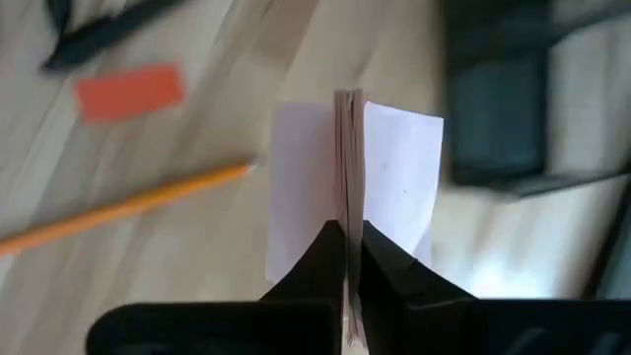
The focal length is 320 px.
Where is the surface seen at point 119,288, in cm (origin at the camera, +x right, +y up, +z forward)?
(-11.0, -6.0, 17.2)

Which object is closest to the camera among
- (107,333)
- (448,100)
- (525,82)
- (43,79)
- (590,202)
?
(107,333)

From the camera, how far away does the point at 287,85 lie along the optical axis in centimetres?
19.3

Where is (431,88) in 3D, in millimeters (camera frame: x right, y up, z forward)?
(79, 64, 229)

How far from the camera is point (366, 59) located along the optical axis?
21.0 centimetres

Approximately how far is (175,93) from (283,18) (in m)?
0.08

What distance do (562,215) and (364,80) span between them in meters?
0.23

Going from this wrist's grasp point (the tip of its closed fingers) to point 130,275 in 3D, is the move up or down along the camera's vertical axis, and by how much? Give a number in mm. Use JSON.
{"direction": "down", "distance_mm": 35}

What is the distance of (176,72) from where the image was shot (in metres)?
0.17

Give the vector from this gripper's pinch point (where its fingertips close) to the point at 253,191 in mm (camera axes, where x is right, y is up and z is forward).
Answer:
(-51, 10, 83)

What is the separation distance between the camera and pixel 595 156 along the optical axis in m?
0.30

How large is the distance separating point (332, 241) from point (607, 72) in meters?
0.35

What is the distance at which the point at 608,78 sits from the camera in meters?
0.29

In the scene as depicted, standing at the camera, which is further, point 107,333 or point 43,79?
point 43,79

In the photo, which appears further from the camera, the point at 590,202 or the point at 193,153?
the point at 590,202

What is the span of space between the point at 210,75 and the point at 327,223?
0.398 feet

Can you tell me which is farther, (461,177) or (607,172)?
(607,172)

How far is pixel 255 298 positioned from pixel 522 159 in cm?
23.6

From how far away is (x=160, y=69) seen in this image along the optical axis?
16.8 cm

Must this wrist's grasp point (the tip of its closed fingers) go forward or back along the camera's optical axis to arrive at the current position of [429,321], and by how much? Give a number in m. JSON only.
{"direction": "back", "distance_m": 0.062}

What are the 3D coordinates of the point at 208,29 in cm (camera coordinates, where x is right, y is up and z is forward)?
(-6.3, 8.2, 17.5)

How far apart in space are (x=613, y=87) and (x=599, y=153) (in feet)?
0.21

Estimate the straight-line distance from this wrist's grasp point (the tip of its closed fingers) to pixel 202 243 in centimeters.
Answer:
11.1

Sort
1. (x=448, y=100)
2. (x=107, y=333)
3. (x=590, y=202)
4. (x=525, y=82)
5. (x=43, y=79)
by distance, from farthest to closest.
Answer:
(x=590, y=202) → (x=525, y=82) → (x=448, y=100) → (x=43, y=79) → (x=107, y=333)

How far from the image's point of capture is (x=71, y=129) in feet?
0.52

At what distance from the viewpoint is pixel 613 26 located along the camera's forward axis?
0.29 meters

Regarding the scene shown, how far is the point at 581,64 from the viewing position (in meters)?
0.28
